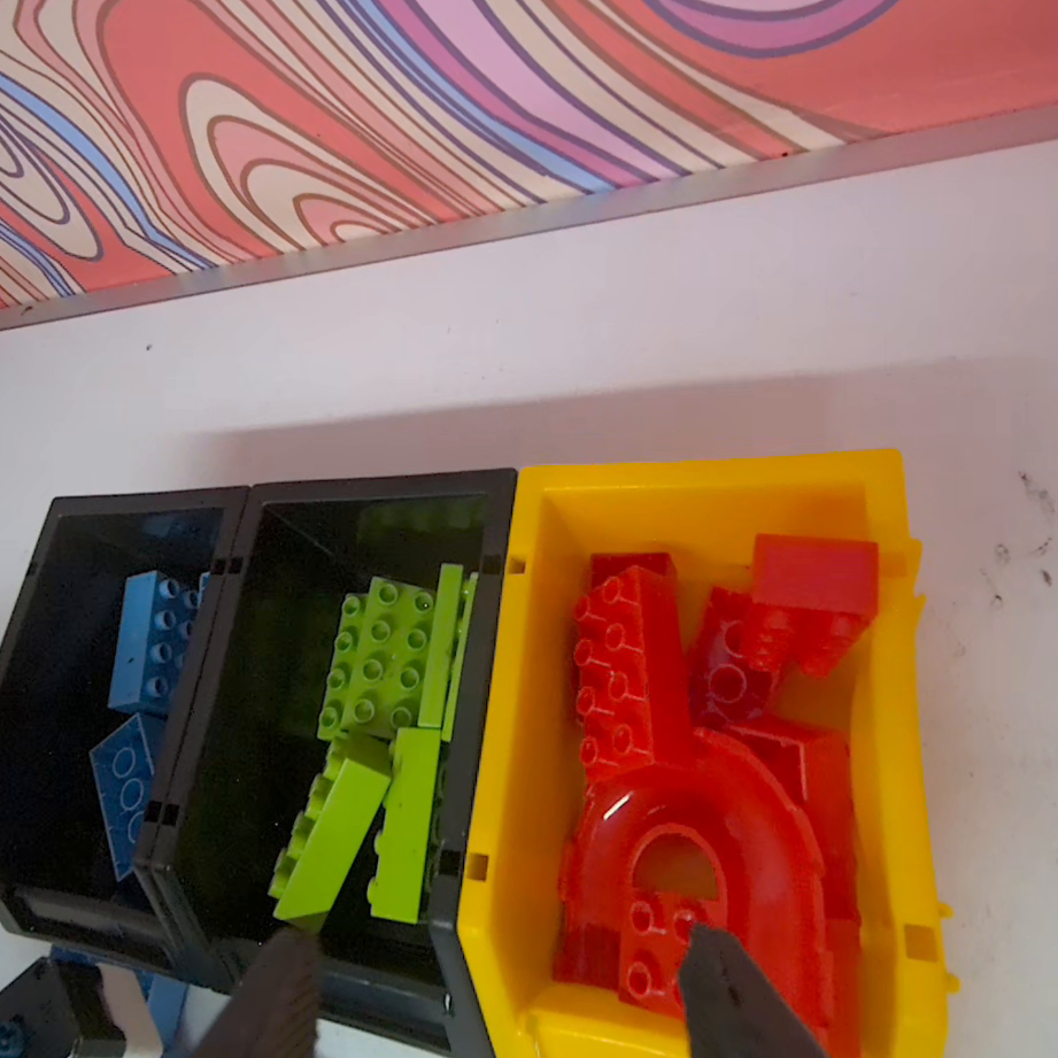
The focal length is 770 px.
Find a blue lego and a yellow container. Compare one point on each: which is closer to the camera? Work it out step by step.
Blue lego: pixel (161, 605), depth ≈ 39.2 cm
Yellow container: pixel (574, 1041), depth ≈ 22.9 cm
Comparison: 22.9 < 39.2
Answer: yellow container
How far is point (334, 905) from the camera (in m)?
0.302
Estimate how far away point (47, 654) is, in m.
0.360
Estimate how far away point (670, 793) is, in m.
0.248
